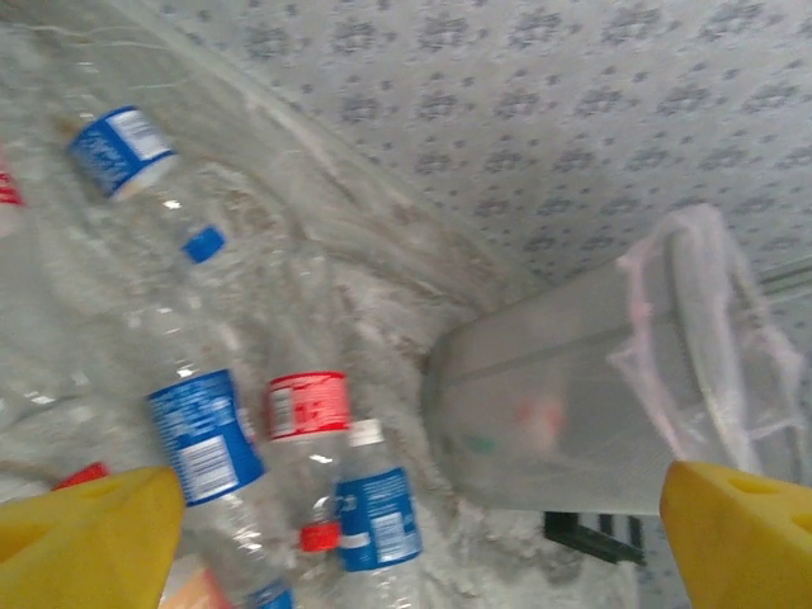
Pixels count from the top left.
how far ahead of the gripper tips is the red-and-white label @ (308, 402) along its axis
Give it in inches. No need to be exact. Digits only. 9
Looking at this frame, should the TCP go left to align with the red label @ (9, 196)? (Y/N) Y.
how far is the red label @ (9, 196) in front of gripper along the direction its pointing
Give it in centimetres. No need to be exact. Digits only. 20
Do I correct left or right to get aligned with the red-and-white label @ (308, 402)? left
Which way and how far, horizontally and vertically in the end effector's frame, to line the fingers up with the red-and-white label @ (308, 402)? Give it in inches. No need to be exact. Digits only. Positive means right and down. -3, 6
